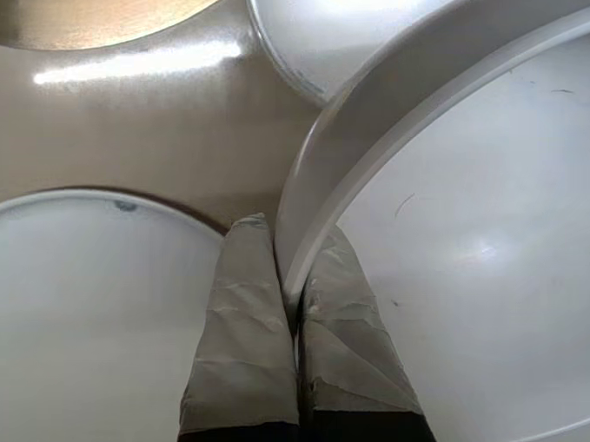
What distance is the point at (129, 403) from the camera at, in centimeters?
32cm.
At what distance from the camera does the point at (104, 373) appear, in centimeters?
32cm from the camera.
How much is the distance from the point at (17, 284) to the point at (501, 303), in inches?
Around 10in.
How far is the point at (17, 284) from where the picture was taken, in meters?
I'd say 0.30m.
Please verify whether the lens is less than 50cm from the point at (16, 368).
yes
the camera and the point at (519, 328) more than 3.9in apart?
yes
